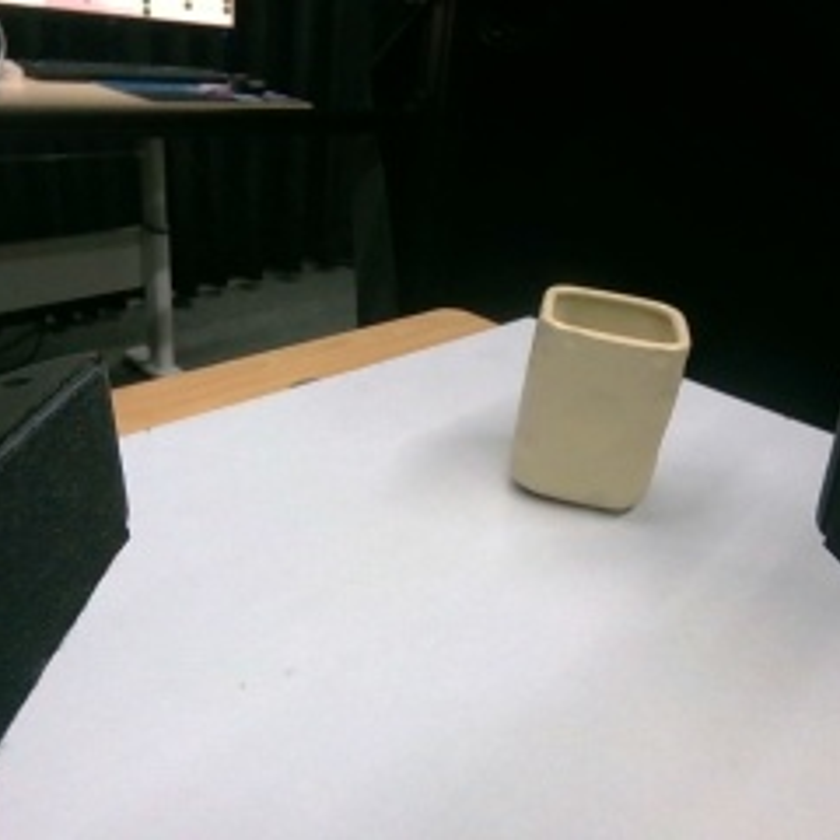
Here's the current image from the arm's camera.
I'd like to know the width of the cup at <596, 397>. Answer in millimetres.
78 millimetres

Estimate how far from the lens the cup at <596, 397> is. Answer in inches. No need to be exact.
16 inches

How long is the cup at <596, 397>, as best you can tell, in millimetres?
130 millimetres

